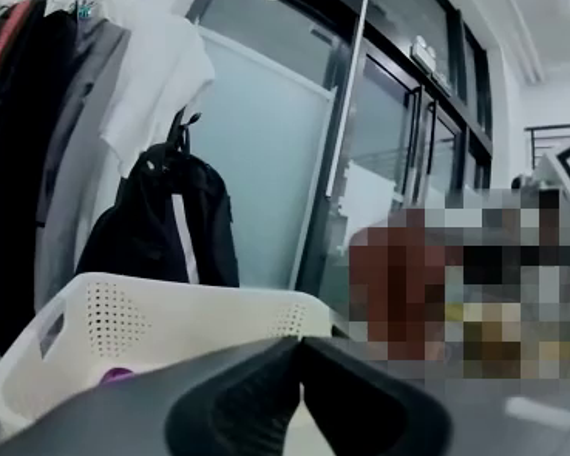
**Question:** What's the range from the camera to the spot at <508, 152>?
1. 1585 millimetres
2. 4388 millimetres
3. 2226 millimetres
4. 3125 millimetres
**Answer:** 3

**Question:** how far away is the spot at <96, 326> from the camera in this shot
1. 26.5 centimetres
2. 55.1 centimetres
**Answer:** 1

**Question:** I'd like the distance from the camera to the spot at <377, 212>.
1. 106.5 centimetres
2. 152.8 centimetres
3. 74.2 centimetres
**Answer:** 2

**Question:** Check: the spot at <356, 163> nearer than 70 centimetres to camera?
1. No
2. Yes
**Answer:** 1

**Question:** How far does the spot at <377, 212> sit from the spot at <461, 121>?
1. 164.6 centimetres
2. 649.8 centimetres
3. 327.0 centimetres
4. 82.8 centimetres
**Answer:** 1

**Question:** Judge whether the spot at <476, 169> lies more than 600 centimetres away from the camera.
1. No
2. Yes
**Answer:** 1

